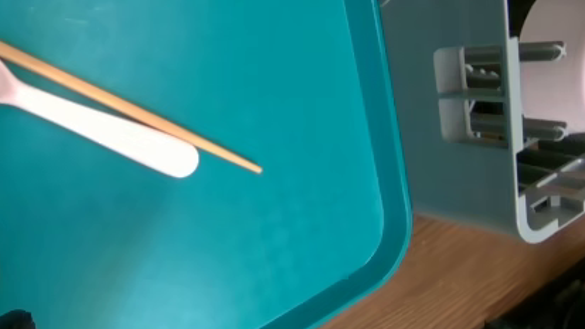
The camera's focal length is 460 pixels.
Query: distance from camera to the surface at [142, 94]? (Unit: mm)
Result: 252
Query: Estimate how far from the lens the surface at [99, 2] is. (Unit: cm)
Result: 23.3
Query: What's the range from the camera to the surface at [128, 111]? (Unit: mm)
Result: 244
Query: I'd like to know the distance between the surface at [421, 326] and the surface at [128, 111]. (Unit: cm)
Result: 32.1
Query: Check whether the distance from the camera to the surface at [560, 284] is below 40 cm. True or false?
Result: false
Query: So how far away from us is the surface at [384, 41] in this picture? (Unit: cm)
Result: 32.1
